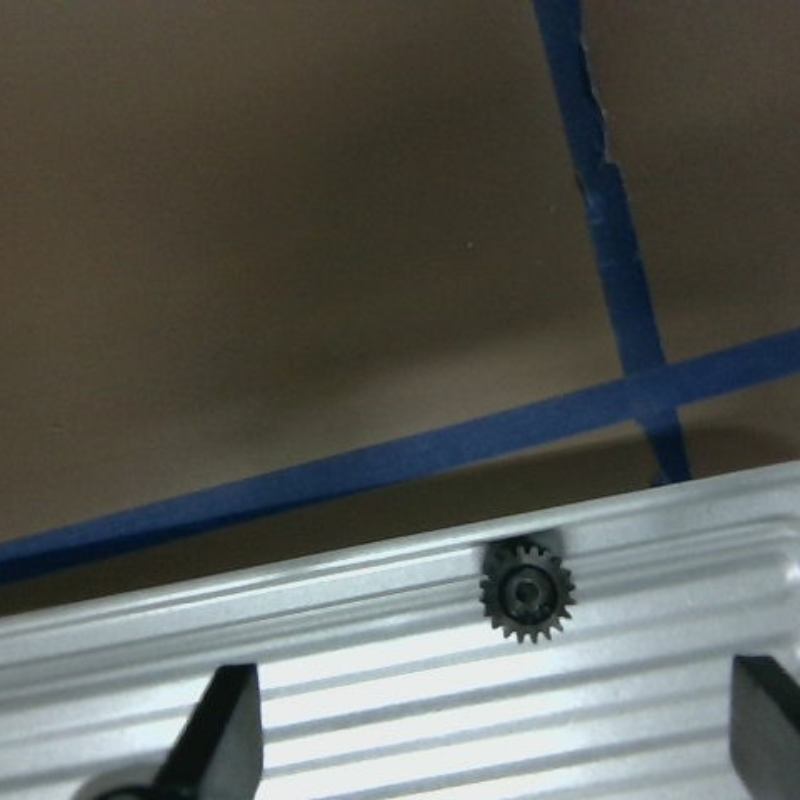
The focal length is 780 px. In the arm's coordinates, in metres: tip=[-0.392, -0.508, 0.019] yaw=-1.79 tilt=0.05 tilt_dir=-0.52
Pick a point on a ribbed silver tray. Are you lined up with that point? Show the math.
Ribbed silver tray: pixel (397, 684)
Where the gripper would land: (481, 635)
Offset right in the image ≈ -0.020 m
Offset up in the image ≈ -0.012 m
Image right, in the arm's axes = (cos(yaw), sin(yaw)) = (cos(-1.79), sin(-1.79)) = (-0.217, -0.976)
Image up, in the arm's axes = (-sin(yaw), cos(yaw)) = (0.976, -0.217)
Move = offset right * image right + offset up * image up = -0.020 * (-0.217, -0.976) + (-0.012) * (0.976, -0.217) = (-0.007, 0.022) m
Target = tip + move = (-0.392, -0.508) + (-0.007, 0.022) = (-0.399, -0.486) m
Length of the move = sqrt((-0.007)^2 + 0.022^2) = 0.023 m
Lined up (within 0.02 m)? 0.023 >= 0.02, so no
